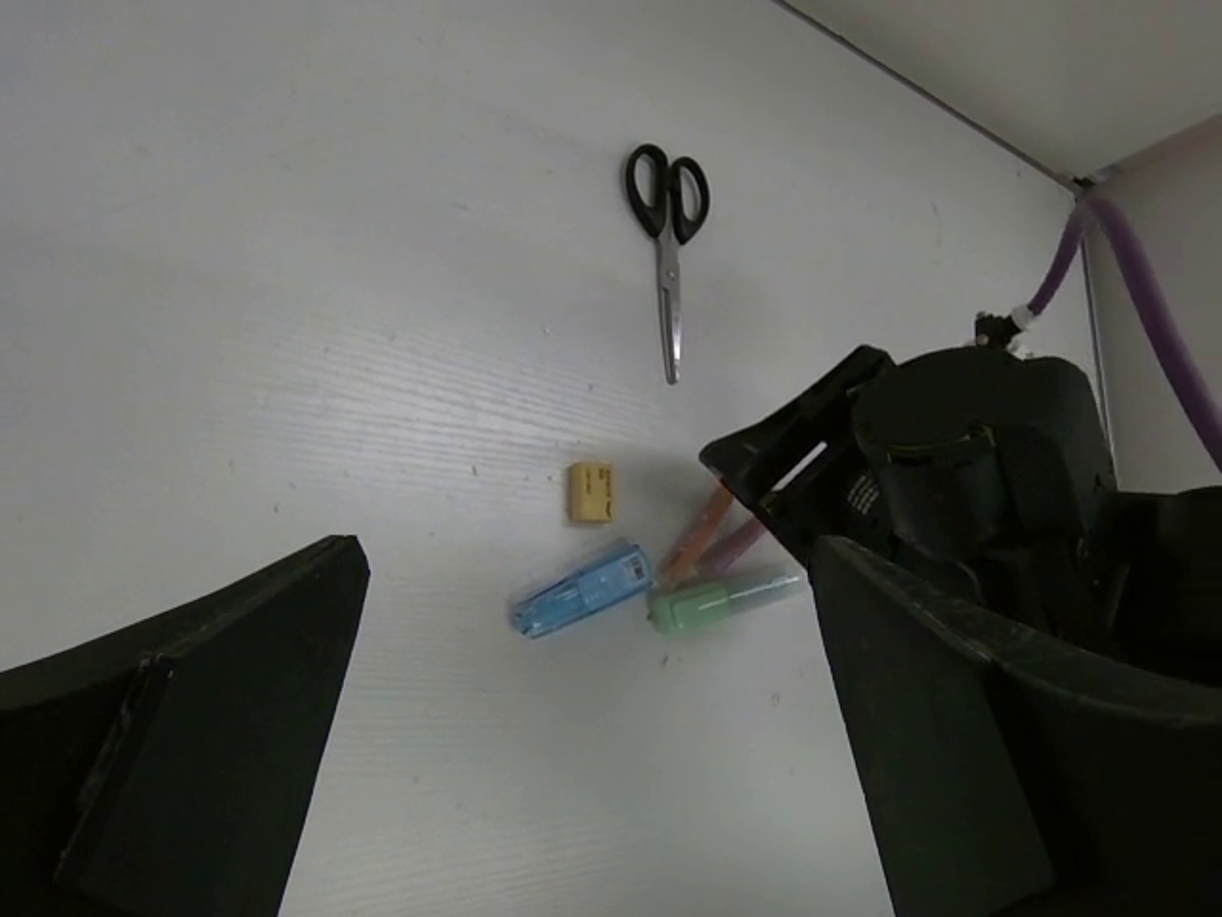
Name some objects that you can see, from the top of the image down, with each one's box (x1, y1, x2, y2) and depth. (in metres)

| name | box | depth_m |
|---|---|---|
| black handled scissors | [624, 143, 710, 384] | 0.480 |
| yellow wooden block | [569, 462, 615, 523] | 0.409 |
| orange plastic tube | [657, 483, 733, 588] | 0.441 |
| green plastic tube | [649, 565, 806, 634] | 0.431 |

